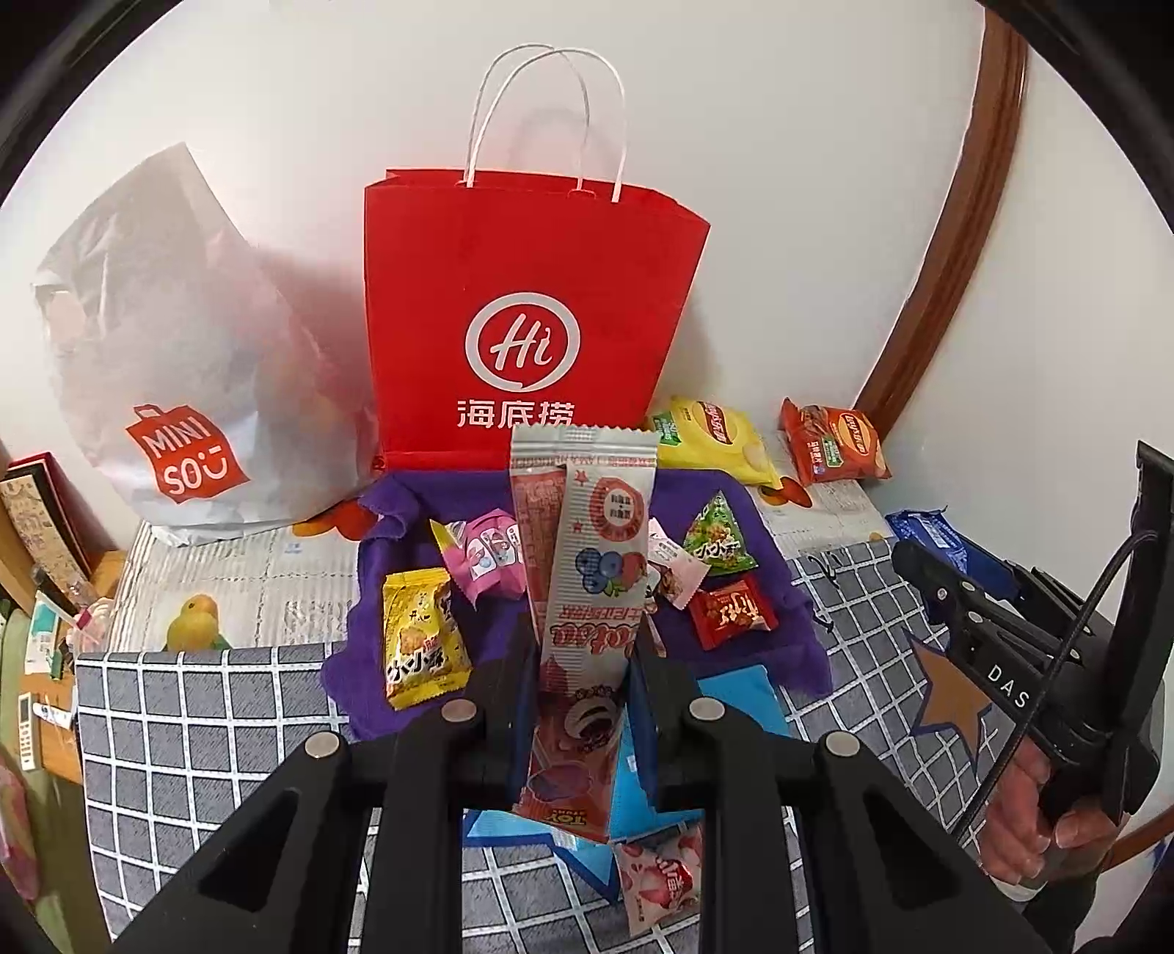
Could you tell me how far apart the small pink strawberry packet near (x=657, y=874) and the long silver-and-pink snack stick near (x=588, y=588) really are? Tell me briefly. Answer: I get 239 mm.
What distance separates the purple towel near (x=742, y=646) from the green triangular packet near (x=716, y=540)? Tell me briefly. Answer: Around 94 mm, point to point.
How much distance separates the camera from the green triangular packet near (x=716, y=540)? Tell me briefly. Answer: Maybe 378 mm.
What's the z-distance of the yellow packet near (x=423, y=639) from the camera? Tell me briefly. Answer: Roughly 245 mm.
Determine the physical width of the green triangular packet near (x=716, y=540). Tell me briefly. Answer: It measures about 51 mm.
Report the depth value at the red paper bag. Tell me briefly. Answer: Maybe 299 mm.
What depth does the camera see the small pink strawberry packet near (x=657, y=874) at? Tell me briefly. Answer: The depth is 205 mm.
